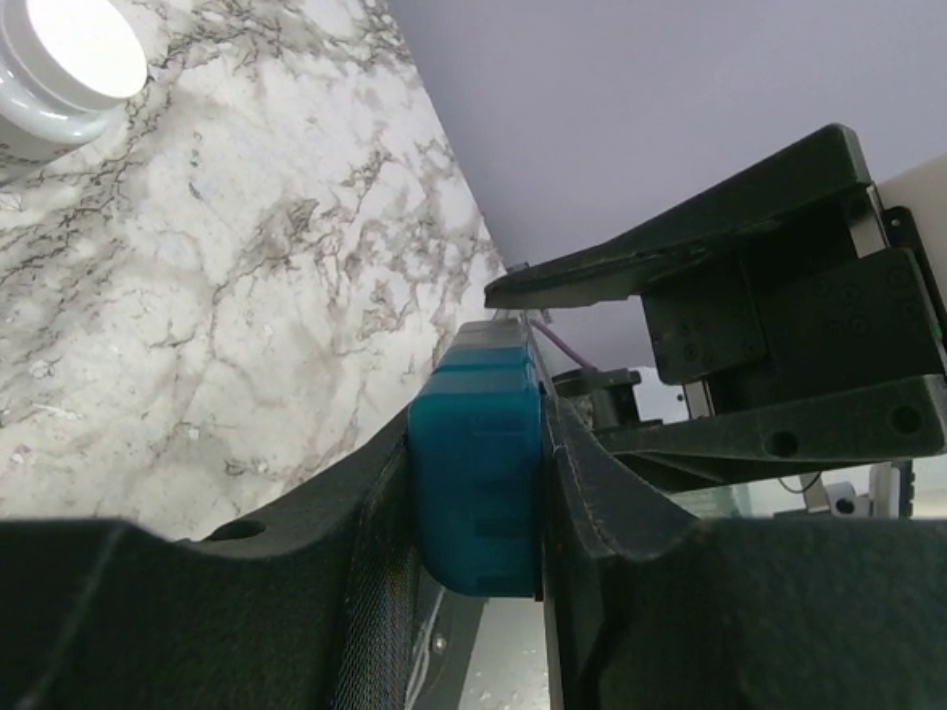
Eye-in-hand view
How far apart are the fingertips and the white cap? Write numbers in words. Seven inches.
